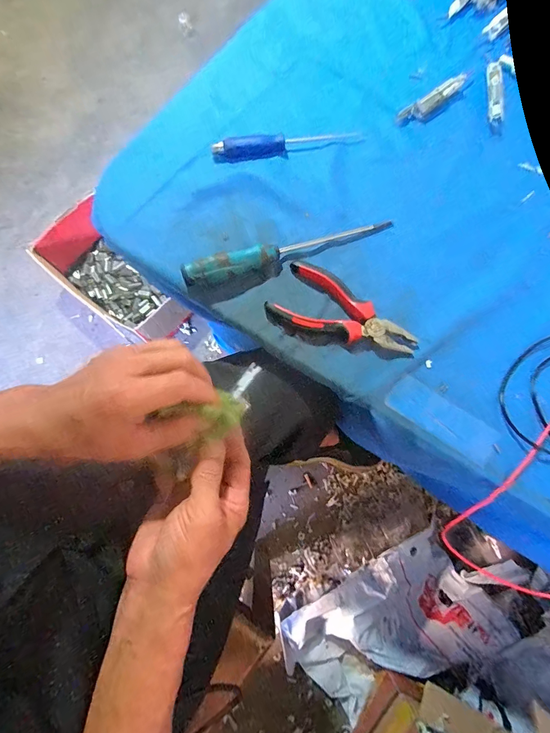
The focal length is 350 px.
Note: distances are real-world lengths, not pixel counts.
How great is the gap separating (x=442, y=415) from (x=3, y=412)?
1.268 feet

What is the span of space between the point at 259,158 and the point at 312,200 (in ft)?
0.288

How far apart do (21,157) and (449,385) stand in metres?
1.528

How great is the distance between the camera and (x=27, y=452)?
0.838 ft

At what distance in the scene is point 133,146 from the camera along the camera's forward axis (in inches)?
17.19

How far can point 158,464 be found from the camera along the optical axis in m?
0.300

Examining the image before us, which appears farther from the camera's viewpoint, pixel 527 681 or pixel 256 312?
pixel 527 681

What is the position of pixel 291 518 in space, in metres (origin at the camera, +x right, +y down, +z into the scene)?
(0.043, 0.404, 0.930)

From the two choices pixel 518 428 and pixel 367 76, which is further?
pixel 367 76

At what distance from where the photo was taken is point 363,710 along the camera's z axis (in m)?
0.770

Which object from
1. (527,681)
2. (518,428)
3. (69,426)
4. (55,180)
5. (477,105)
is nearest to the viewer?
(69,426)

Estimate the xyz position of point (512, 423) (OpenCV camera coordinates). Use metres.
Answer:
(0.245, 0.059, 0.361)

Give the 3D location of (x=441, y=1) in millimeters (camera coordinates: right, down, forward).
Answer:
(249, -545, 522)

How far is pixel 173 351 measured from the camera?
266mm

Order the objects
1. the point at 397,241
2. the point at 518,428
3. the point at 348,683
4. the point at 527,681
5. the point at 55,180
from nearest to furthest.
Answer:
the point at 518,428 → the point at 397,241 → the point at 527,681 → the point at 348,683 → the point at 55,180

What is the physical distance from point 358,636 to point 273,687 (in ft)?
0.819

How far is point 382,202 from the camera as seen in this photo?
0.427 m

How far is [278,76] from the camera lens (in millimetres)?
458

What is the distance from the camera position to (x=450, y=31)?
51.1 cm

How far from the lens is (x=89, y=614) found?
0.273 m

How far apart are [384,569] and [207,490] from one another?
728mm

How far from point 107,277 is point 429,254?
0.943m

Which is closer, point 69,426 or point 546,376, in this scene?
point 69,426
